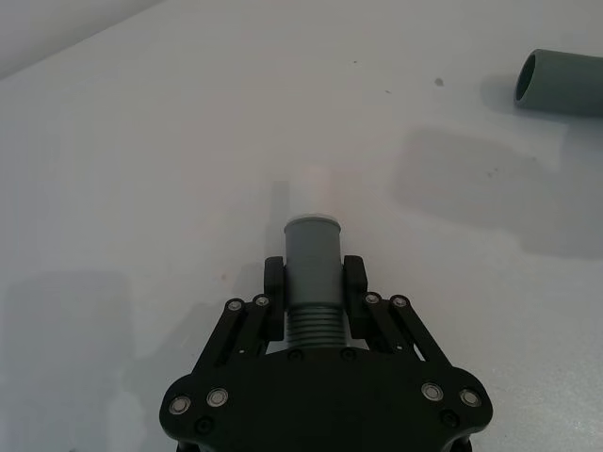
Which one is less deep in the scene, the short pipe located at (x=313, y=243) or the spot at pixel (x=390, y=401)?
the spot at pixel (x=390, y=401)
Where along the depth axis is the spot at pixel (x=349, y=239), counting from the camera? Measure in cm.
18.0 cm
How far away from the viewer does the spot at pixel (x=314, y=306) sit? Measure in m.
0.150 m
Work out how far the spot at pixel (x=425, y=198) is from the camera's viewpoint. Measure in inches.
7.4 in
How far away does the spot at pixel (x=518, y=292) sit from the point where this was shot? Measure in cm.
16.6 cm
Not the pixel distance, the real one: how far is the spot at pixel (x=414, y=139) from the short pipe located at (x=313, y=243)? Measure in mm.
92 mm
